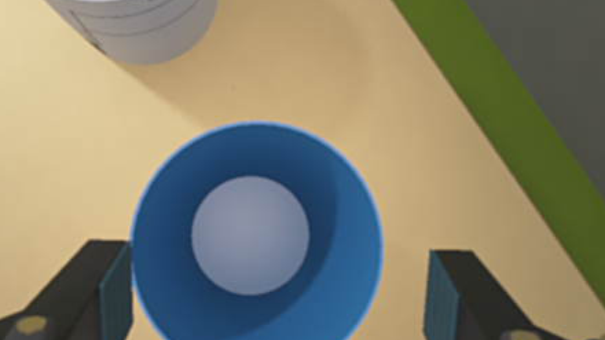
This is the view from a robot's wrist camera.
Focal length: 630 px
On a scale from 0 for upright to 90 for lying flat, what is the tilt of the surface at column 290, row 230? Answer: 90 degrees
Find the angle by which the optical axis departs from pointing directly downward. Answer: 7 degrees
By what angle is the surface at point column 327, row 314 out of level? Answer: 86 degrees
